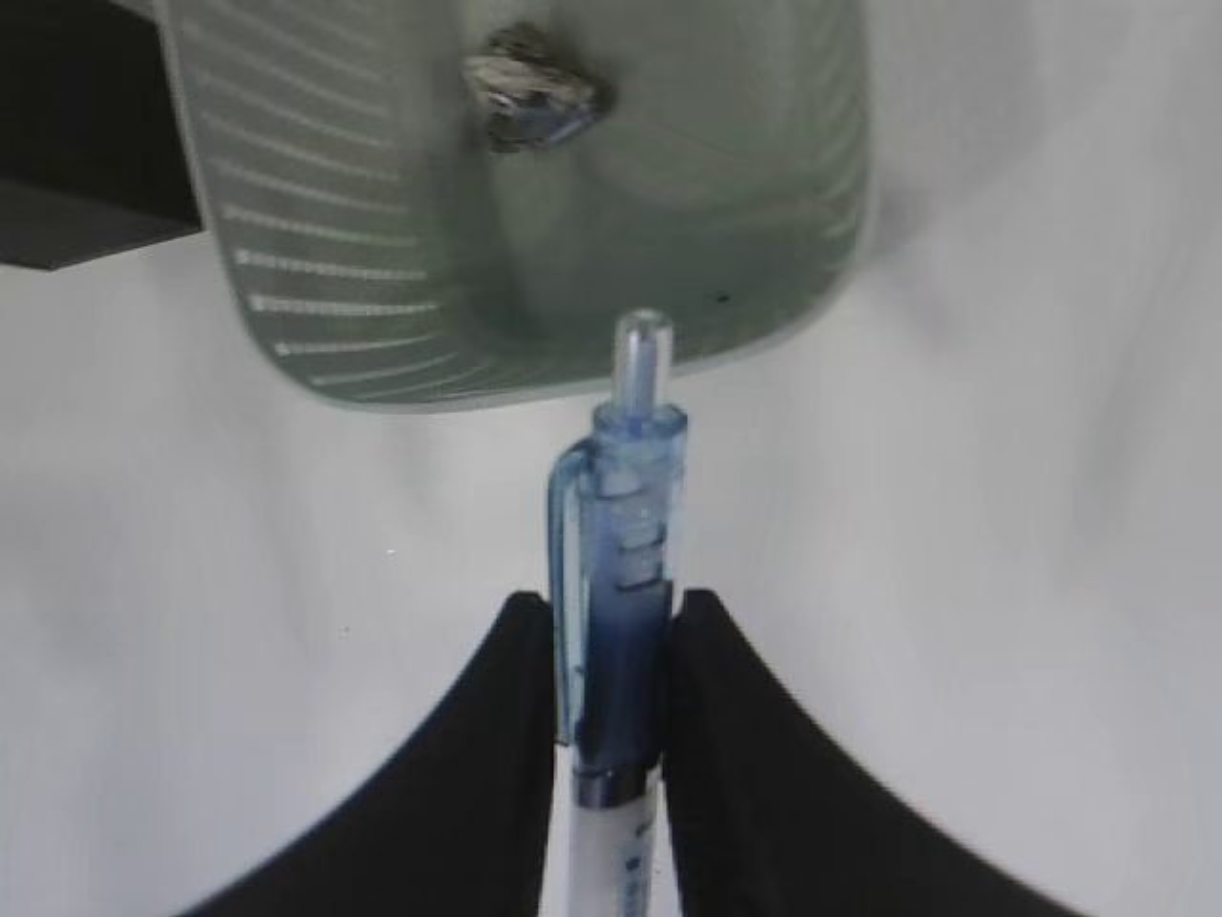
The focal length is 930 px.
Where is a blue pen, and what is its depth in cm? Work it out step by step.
Pixel: (617, 486)
Edge pixels: (554, 609), (668, 618)
Size in the image = √((668 - 554)² + (618 - 609)²) = 114 px
Actual size ≈ 1.3 cm
Distance from the camera = focal length × actual size / size in the image = 930 × 1.3 / 114 = 10.6 cm
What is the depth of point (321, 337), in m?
0.23
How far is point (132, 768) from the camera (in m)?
0.34
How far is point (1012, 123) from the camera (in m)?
0.26
